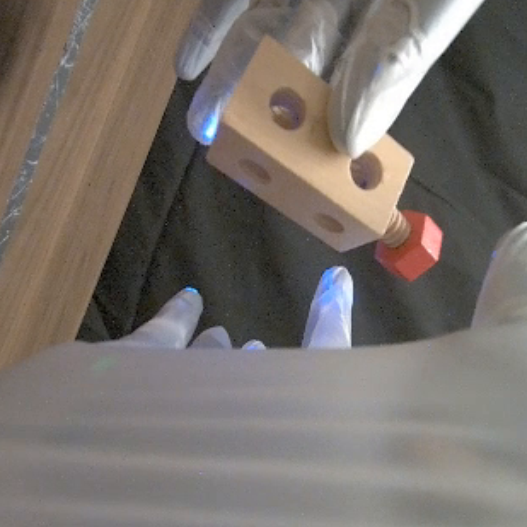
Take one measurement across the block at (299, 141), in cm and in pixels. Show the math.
Real size ≈ 5.6 cm
Opposite edges: (233, 95), (394, 207)
Apparent size = √((394 − 233)² + (207 − 95)²) = 196 px
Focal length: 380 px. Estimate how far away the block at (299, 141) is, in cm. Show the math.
Distance = focal length × real size ÷ apparent size = 380 × 5.6 ÷ 196 = 10.9 cm
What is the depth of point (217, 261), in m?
0.548
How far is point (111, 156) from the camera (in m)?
0.395
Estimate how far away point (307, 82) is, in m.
0.112
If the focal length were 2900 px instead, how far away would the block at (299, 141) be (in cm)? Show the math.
Distance = focal length × real size ÷ apparent size = 2900 × 5.6 ÷ 196 = 82.9 cm
